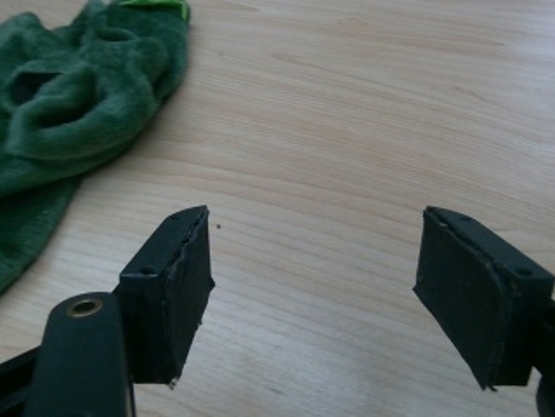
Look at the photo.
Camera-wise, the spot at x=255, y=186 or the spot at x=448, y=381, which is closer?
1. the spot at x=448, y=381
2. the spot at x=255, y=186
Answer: 1
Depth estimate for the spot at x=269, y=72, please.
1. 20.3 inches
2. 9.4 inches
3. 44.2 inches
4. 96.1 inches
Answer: 2
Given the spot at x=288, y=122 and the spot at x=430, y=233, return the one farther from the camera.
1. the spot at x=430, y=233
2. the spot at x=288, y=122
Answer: 2
